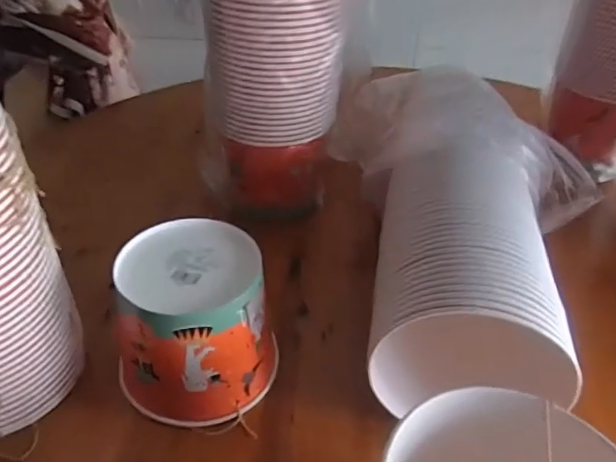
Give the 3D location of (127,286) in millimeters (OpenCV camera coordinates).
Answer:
(-154, 47, 422)

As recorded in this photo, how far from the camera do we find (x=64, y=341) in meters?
0.47

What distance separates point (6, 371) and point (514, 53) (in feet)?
5.20

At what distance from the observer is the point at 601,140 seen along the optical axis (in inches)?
31.94

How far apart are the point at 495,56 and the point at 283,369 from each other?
4.675 feet

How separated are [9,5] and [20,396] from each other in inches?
39.89

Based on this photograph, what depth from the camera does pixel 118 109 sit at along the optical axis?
1210 mm

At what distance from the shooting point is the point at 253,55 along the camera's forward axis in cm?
56.0

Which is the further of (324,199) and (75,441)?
(324,199)

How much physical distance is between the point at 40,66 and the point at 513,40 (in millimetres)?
1319

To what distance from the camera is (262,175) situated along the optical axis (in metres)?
0.68

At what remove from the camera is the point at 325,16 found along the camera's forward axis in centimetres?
55.8

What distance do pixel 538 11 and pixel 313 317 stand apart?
1288mm

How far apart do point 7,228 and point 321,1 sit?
0.38m

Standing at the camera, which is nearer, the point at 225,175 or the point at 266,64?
the point at 266,64

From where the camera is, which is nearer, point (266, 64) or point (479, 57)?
point (266, 64)

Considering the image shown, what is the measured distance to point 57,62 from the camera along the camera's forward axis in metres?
1.11

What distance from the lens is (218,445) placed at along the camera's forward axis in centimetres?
46.0

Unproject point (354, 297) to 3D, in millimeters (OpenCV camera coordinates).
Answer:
(56, 80, 611)

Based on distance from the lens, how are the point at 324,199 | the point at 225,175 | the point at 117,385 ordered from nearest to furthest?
the point at 117,385 → the point at 225,175 → the point at 324,199

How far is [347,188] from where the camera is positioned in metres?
0.80

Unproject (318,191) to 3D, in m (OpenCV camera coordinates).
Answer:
(0.015, -0.059, 0.760)

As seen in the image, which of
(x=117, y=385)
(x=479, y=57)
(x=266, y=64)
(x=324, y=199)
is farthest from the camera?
(x=479, y=57)
